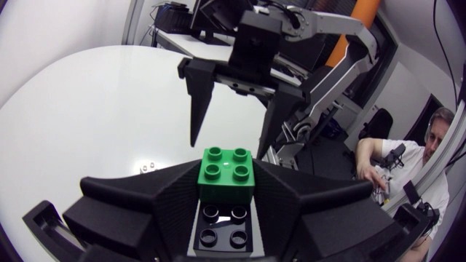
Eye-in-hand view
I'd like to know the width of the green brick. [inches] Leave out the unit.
1.2
